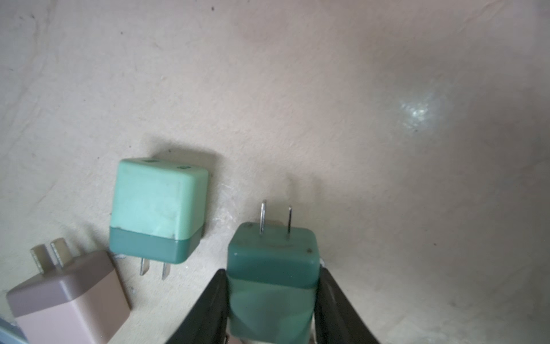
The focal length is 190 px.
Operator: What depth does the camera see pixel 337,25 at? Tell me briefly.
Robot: Somewhere near 0.109 m.
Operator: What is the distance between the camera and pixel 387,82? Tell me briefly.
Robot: Looks like 0.112 m.
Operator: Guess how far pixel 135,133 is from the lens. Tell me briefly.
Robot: 0.118 m.
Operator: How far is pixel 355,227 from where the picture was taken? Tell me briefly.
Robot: I'd estimate 0.122 m.
